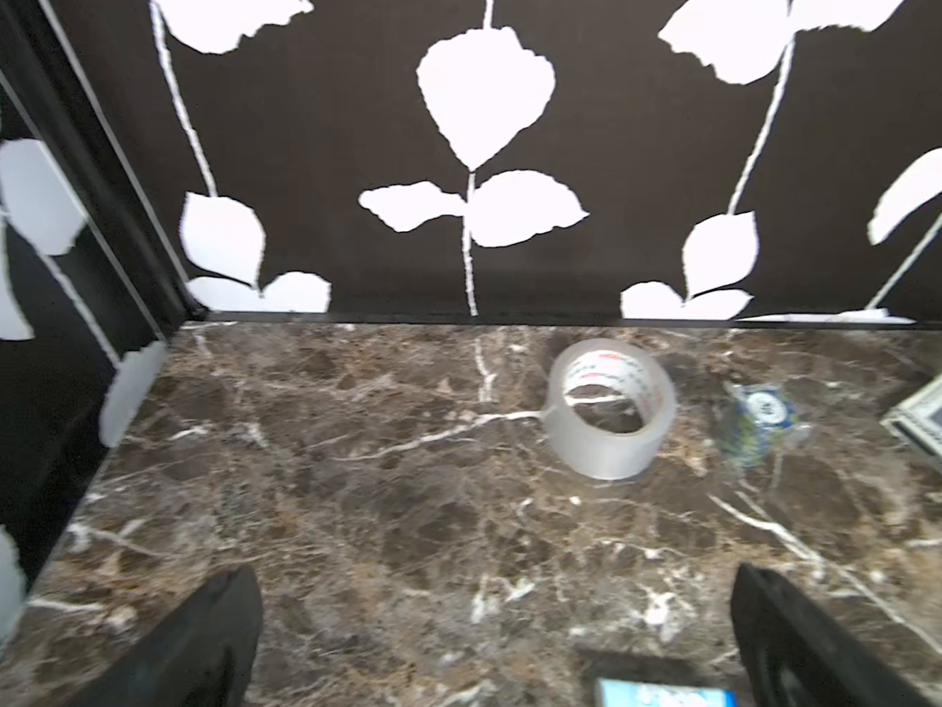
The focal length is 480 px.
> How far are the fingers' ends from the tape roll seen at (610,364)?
33.0 cm
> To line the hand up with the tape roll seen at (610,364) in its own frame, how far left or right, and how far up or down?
9.3 cm to the right, 12.9 cm down
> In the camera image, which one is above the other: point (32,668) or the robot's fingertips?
the robot's fingertips
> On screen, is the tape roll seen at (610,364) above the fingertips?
yes
